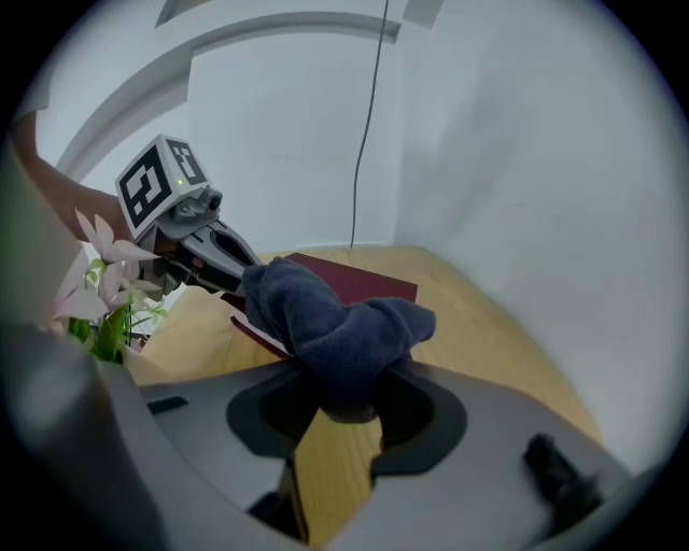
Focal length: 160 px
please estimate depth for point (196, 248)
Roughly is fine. Roughly 11 centimeters
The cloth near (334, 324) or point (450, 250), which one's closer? The cloth near (334, 324)
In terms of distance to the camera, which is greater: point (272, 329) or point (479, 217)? Point (479, 217)
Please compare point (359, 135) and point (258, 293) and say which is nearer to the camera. Point (258, 293)
